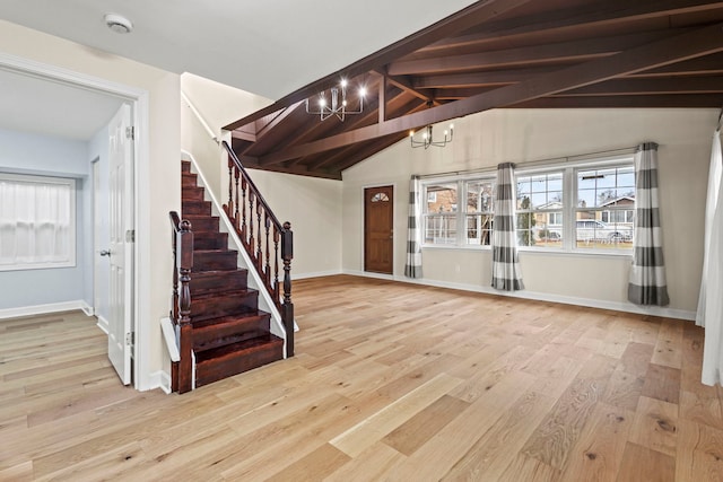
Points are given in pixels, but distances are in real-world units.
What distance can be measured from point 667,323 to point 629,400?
2.56m

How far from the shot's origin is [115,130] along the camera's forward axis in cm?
268

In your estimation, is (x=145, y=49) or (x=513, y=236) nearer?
(x=145, y=49)

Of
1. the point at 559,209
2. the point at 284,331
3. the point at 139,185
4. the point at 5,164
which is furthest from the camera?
the point at 559,209

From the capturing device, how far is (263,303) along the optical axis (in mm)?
3129

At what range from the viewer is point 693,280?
13.3 ft

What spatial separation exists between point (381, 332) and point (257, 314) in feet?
4.35

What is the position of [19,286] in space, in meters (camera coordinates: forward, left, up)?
(4.07, 4.15, -0.55)

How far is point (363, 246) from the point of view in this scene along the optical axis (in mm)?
7770

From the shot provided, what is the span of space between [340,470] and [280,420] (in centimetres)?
55

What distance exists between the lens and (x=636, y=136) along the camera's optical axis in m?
4.38

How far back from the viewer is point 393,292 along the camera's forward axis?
227 inches

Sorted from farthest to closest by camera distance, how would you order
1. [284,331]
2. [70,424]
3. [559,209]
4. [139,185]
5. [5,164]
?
[559,209] → [5,164] → [284,331] → [139,185] → [70,424]

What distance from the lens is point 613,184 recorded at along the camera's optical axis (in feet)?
15.2

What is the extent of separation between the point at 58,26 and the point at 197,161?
278 cm

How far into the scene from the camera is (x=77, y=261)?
446 cm

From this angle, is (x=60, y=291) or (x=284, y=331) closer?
(x=284, y=331)

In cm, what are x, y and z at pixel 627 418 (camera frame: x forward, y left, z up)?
(199, -158, -105)

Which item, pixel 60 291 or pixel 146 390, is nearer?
pixel 146 390

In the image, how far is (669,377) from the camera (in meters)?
2.54

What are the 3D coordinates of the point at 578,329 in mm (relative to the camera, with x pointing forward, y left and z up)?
(3746, -2434, -986)

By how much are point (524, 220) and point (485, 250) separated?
80 centimetres

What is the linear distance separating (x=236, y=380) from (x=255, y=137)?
4474mm
